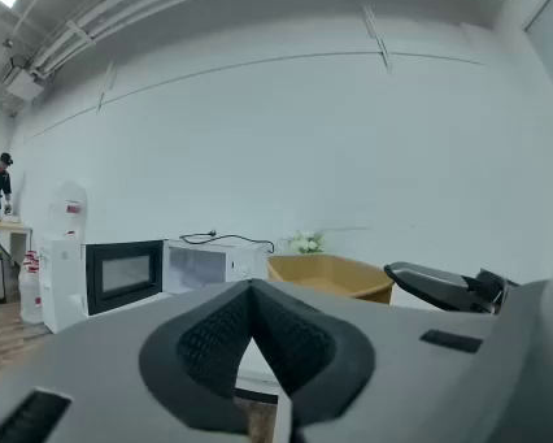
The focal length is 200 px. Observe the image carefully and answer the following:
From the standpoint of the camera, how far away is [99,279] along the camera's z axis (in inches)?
20.33

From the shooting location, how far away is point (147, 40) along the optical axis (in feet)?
4.500

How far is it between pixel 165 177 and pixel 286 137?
3.020 ft

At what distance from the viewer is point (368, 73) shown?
1.070 meters

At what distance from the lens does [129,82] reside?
1389mm

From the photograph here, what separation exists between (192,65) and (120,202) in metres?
1.373

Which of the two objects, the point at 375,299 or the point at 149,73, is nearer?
the point at 375,299

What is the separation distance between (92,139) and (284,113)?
206.5 cm

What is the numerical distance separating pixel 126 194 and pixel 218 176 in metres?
0.873

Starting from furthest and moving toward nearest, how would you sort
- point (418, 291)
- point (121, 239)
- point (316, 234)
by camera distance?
point (121, 239)
point (316, 234)
point (418, 291)

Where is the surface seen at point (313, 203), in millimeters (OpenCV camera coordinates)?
(212, -100, 1118)

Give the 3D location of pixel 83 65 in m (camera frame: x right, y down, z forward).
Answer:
(-3.047, -2.314, 1.569)

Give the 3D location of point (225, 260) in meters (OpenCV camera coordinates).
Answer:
(-0.224, 0.178, 0.866)

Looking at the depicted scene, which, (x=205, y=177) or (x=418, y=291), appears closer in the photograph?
(x=418, y=291)

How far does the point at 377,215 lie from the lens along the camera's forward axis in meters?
1.064

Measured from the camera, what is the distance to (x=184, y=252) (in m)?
0.907

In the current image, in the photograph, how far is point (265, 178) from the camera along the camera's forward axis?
1161 mm

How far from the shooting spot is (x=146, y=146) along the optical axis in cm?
131.5

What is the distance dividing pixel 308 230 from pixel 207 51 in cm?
174.2

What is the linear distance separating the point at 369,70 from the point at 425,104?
0.451 metres

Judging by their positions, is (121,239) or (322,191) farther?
(121,239)

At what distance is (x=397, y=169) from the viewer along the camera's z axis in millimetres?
1048

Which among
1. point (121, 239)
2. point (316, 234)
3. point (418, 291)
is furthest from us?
point (121, 239)
